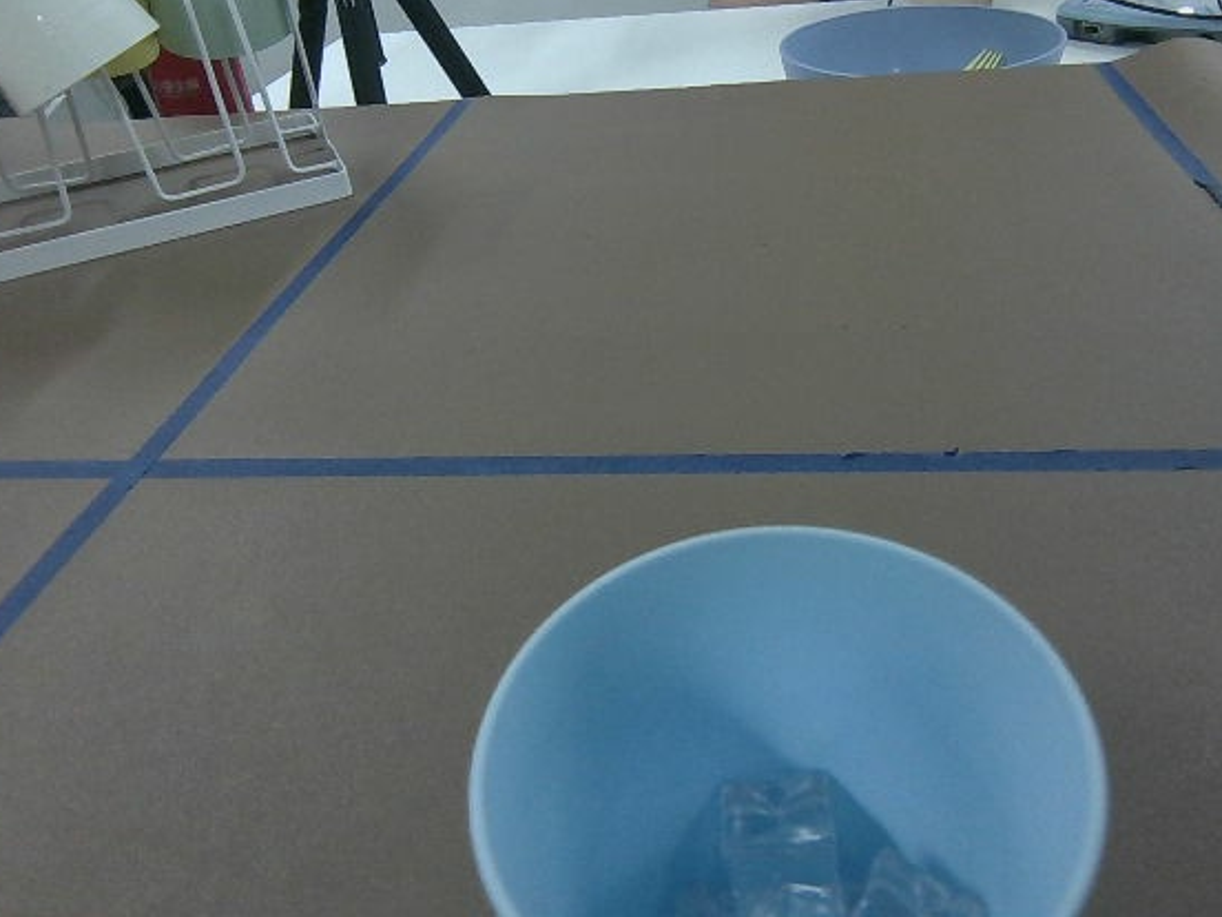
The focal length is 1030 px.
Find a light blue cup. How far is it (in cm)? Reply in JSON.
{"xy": [742, 652], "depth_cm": 17.1}
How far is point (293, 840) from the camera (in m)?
0.220
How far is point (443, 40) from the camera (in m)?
0.868
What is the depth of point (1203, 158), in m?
0.484
